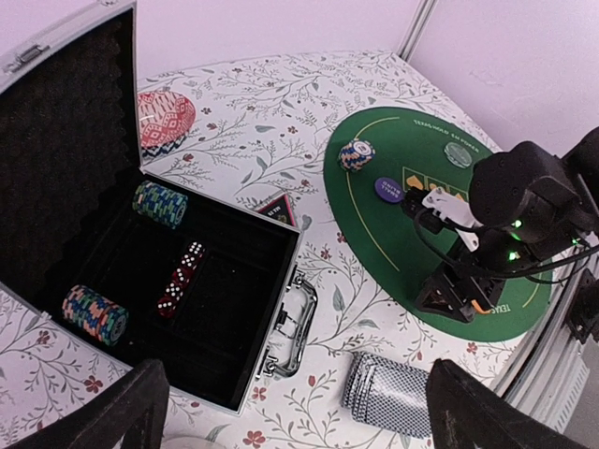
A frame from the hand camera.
Give the depth of the open case at pixel (230, 310) relative to the camera. [mm] 305 millimeters
what depth is the spot at pixel (265, 370) at
[mm] 281 millimeters
closer one? the spot at pixel (241, 137) / the spot at pixel (134, 213) The spot at pixel (134, 213)
